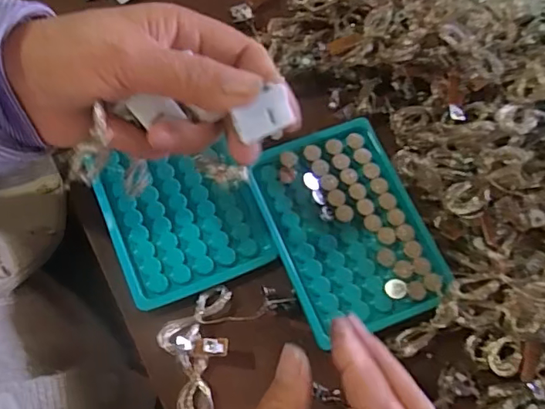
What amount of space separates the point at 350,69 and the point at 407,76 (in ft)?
0.13

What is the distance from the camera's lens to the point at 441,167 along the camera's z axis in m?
0.36

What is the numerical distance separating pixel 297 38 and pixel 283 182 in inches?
4.79

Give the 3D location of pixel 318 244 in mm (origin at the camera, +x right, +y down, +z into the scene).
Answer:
(28, 26, 342)

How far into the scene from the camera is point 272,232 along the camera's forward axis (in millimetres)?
340

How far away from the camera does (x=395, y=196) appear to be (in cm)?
35.9

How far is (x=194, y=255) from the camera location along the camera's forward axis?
33.4 centimetres

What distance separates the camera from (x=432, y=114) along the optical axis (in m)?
0.38

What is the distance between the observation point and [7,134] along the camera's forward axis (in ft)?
0.82

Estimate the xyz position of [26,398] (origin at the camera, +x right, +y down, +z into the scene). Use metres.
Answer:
(-0.148, 0.117, 0.293)

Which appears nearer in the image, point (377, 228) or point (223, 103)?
point (223, 103)

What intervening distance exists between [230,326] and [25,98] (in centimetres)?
18.4

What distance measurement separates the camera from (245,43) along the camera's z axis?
0.874 feet

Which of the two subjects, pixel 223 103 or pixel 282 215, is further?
pixel 282 215

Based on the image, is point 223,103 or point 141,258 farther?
point 141,258

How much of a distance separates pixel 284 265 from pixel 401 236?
0.08 meters

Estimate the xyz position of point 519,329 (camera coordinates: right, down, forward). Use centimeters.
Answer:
(13.6, 7.1, 31.5)

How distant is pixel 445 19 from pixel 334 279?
192 millimetres

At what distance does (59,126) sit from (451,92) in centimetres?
25.9

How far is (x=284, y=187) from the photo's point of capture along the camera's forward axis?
351mm

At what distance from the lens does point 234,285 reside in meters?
0.34
